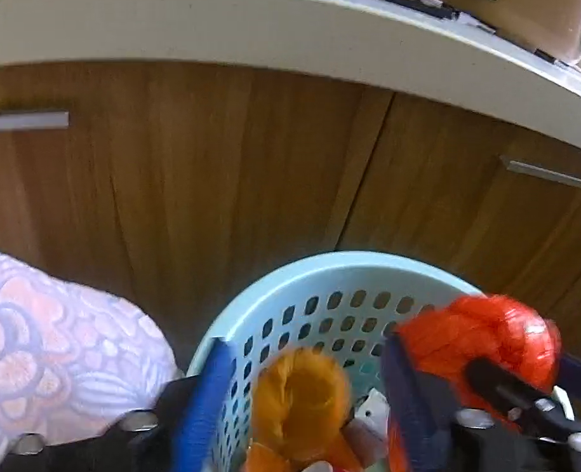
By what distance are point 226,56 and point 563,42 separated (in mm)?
473

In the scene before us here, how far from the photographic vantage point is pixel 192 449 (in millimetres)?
71

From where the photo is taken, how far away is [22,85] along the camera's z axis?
0.671 ft

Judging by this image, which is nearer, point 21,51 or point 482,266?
point 21,51

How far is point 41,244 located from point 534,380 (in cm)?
38.7

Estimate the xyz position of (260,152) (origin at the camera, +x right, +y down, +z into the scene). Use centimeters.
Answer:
(-2.3, -6.2, 28.4)

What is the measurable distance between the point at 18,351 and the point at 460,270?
0.436 meters

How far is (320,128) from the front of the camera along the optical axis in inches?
10.91

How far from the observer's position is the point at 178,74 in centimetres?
22.9

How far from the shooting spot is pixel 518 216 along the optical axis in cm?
38.0

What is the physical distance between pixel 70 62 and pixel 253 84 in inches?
4.89

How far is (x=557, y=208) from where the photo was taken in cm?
38.0

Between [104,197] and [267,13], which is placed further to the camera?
[104,197]

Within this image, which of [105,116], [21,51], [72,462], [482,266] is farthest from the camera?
[482,266]

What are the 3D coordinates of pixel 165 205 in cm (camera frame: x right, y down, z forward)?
(-10.1, -2.5, 30.3)

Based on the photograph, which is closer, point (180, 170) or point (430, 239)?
point (180, 170)

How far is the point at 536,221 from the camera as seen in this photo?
392 millimetres

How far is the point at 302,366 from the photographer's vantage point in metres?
0.310

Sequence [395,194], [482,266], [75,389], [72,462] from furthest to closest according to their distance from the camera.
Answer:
1. [482,266]
2. [395,194]
3. [75,389]
4. [72,462]

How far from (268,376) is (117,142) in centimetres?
21.5

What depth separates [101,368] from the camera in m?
0.149

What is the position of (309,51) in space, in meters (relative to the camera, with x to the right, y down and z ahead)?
(0.011, -0.113, 0.220)

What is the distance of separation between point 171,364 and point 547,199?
0.408m
